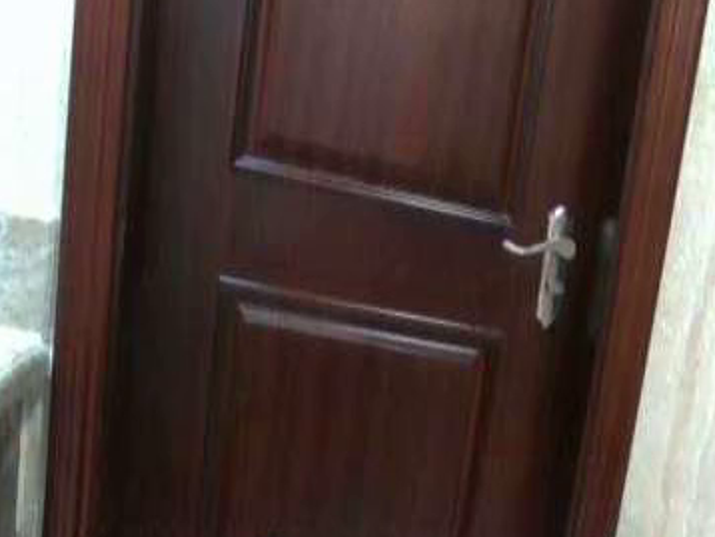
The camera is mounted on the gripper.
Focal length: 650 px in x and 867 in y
Estimate the distance from the camera to the point at (338, 388). Round it.
103 cm

Report the point-to-point distance between the point at (190, 484) and the point at (488, 88). Round it.
65 cm

How far does the camera sit from the point at (632, 472)? Round it.
97 cm

How far off is the point at (354, 214) from the point at (248, 374)? Round it.
25 cm

Compute the depth of the point at (354, 214) in camera coordinates. Round it.
101 cm

